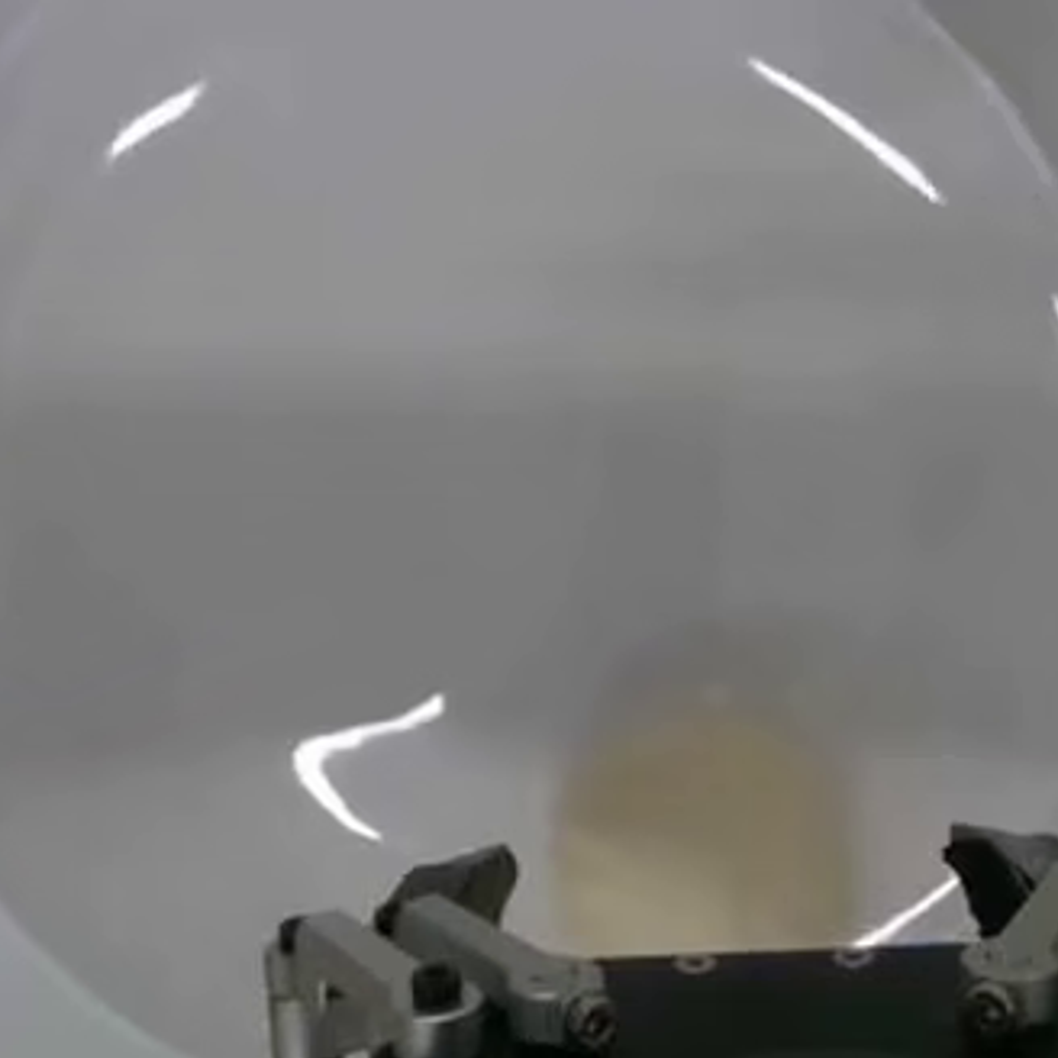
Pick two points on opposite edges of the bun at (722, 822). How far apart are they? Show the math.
Actual size ≈ 7.9 cm
Edge pixels: (552, 831), (845, 817)
Size in the image = √((845 − 552)² + (831 − 817)²) = 293 px
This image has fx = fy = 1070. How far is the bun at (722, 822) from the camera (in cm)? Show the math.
Depth = focal length × actual size / size in the image = 1070 × 7.9 / 293 = 28.8 cm
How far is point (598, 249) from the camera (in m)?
0.270
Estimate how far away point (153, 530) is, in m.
0.260
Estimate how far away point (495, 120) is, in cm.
26.3
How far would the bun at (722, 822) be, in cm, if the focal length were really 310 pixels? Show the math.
Depth = focal length × actual size / size in the image = 310 × 7.9 / 293 = 8.4 cm
